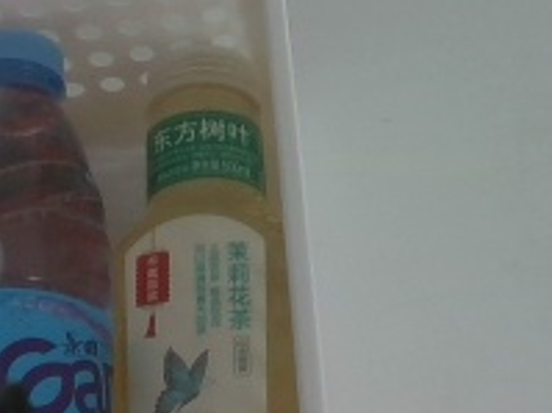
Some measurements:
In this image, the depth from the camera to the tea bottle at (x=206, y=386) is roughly thirty-five centimetres.
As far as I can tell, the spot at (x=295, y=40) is fifty centimetres from the camera.
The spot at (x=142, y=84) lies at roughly forty-seven centimetres from the camera.
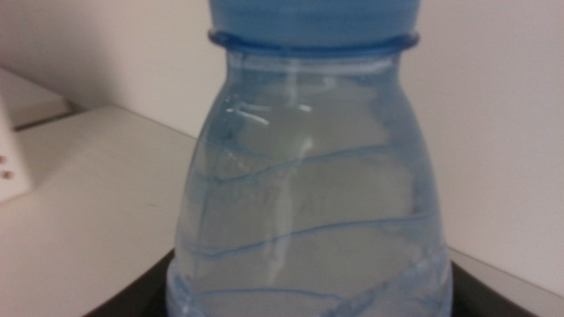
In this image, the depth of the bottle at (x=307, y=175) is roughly thirty centimetres.
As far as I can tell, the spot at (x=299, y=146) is thirty-one centimetres from the camera.
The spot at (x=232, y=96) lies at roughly thirty-eight centimetres from the camera.
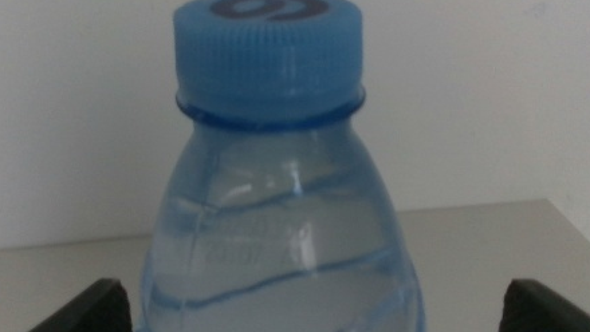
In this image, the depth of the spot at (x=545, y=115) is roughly thirty-three centimetres.
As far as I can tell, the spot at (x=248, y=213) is thirty-two centimetres from the camera.
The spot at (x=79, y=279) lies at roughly thirty centimetres from the camera.
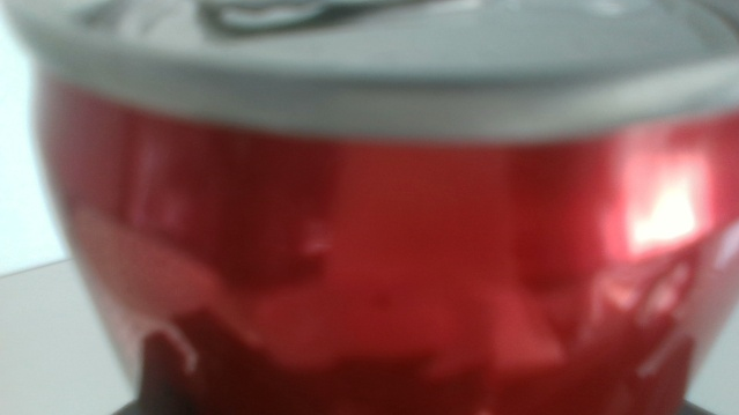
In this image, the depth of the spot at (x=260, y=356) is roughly twenty-eight centimetres.
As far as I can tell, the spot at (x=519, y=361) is eleven centimetres from the camera.
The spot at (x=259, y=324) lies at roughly twenty-nine centimetres from the camera.
